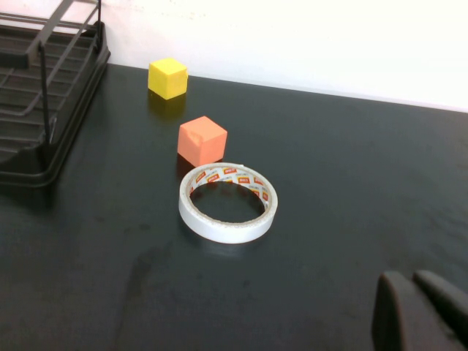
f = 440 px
In the real world, how wide is the tape roll? 9.0 centimetres.
Please report the distance between the lens and the tape roll. 38.0 centimetres.
